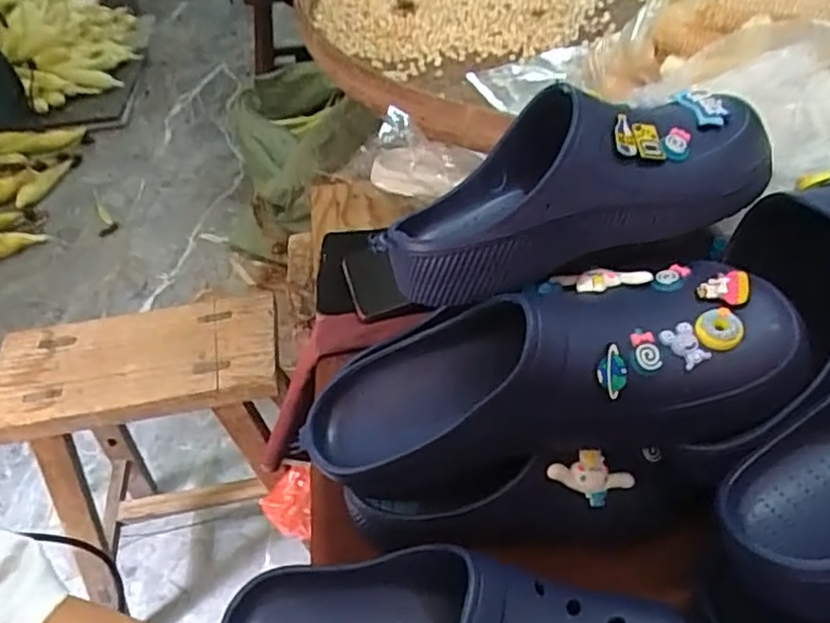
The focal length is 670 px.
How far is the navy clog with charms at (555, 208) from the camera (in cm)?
41.7
